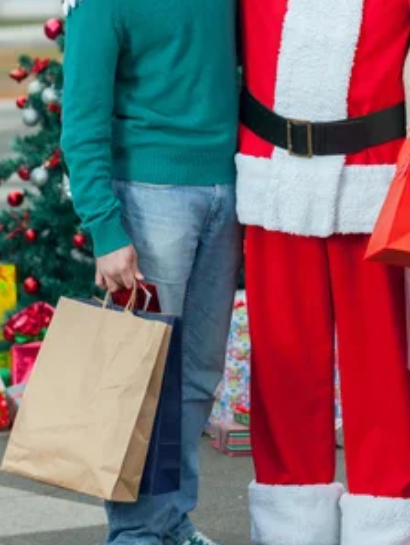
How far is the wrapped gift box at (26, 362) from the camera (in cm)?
989.2
